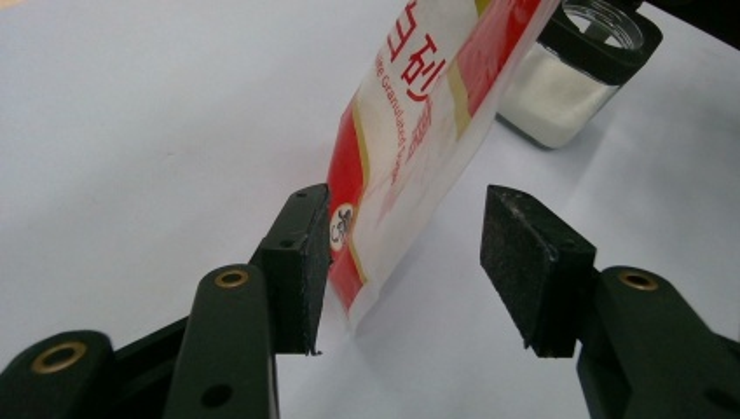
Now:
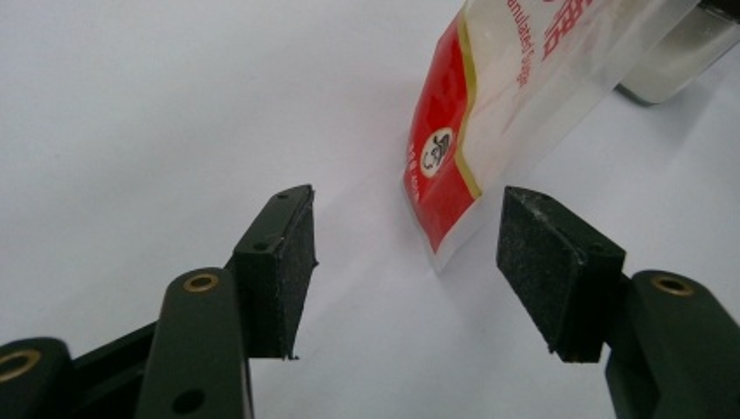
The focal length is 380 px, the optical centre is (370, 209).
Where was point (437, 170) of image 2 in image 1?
[341, 245]
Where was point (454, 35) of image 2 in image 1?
[351, 121]
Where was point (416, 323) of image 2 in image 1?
[334, 390]
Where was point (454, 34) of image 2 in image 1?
[350, 114]
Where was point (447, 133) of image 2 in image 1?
[349, 209]
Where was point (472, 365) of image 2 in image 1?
out of view
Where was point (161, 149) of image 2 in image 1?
[71, 235]
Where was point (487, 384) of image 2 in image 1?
out of view
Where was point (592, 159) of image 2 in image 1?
hidden
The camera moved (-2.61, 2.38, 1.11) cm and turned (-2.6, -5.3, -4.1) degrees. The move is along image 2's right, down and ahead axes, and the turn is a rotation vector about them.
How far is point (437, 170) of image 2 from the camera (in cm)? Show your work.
In image 1: (341, 245)
Lens distortion: small
Corrected for the turn = (341, 245) rotated by (2.6, 5.3, 4.1) degrees = (374, 227)
Parallax in x = 374 - 437 = -63 px
Pixels from centre = 374 - 370 = 4 px
Depth = (focal length * move right - pixels from centre * move ahead) / parallax = (380 * (-2.61) - 4 * 1.11) / (-63) = (-991.8 - 4.44) / (-63) = -996.24 / (-63) = 15.8 cm
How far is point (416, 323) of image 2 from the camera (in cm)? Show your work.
In image 1: (334, 390)
Lens distortion: small
Corrected for the turn = (334, 390) rotated by (2.6, 5.3, 4.1) degrees = (358, 367)
Parallax in x = 358 - 416 = -58 px
Pixels from centre = 358 - 370 = -12 px
Depth = (focal length * move right - pixels from centre * move ahead) / parallax = (380 * (-2.61) - (-12) * 1.11) / (-58) = (-991.8 - (-13.32)) / (-58) = -978.48 / (-58) = 16.9 cm
